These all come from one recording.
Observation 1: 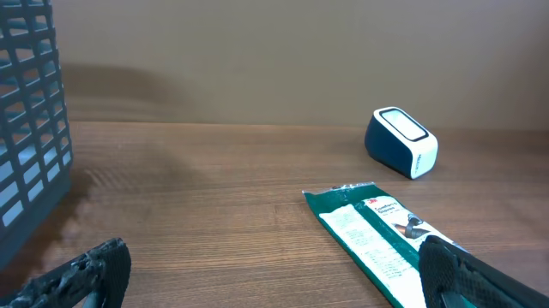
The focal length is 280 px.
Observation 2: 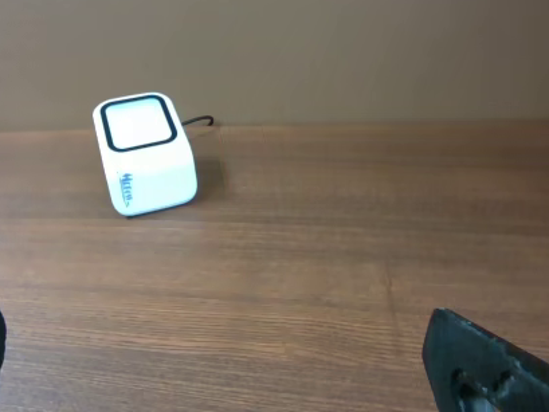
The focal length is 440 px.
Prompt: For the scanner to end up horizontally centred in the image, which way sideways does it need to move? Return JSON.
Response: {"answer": "right"}

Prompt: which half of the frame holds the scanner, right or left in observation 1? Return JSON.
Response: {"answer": "right"}

